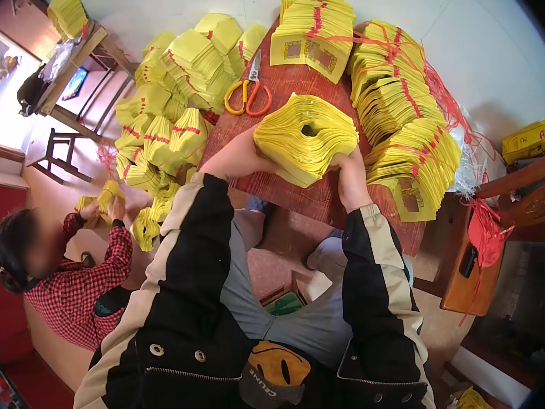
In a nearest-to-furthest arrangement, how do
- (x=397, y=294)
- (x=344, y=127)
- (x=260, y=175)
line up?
(x=397, y=294)
(x=344, y=127)
(x=260, y=175)

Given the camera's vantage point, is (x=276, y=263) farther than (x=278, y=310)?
Yes

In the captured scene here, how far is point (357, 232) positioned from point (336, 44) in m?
0.410

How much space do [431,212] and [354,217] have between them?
183 mm

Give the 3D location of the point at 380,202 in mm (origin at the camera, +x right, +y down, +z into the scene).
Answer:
(266, -5, 479)

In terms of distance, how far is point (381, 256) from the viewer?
32.2 cm

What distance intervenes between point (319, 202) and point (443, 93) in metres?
0.590

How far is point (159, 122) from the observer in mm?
704

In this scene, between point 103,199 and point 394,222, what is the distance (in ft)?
3.590

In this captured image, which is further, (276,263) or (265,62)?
(276,263)

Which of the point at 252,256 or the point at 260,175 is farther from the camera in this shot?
the point at 252,256

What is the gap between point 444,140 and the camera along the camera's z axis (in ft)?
1.199

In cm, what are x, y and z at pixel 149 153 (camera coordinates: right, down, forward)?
(-46.2, -19.5, 69.6)

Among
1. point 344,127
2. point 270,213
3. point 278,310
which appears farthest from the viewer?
point 270,213

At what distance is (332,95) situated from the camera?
0.498 metres

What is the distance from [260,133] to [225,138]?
0.167 meters

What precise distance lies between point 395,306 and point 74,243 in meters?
1.647

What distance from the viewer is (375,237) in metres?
0.333

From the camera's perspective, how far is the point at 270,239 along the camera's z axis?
0.940 metres

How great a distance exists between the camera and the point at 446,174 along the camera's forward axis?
0.353 meters

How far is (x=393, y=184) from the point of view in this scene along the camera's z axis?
1.525ft

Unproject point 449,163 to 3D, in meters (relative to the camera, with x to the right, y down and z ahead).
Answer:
(0.404, -0.092, 0.354)

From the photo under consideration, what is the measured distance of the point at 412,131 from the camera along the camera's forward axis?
35.6cm
